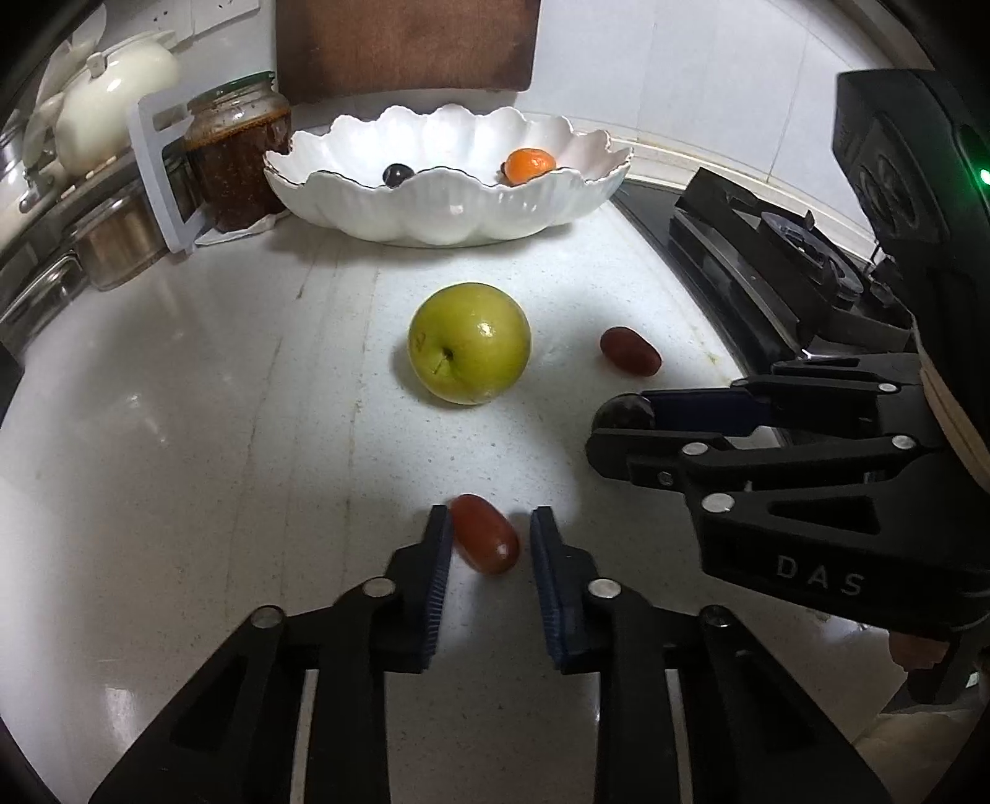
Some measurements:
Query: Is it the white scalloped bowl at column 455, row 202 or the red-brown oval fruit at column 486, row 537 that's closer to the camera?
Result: red-brown oval fruit
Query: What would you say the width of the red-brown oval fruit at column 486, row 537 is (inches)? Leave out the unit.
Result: 0.7
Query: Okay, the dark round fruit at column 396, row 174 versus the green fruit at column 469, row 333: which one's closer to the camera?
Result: green fruit
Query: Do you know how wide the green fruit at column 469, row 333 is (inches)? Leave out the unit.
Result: 1.8
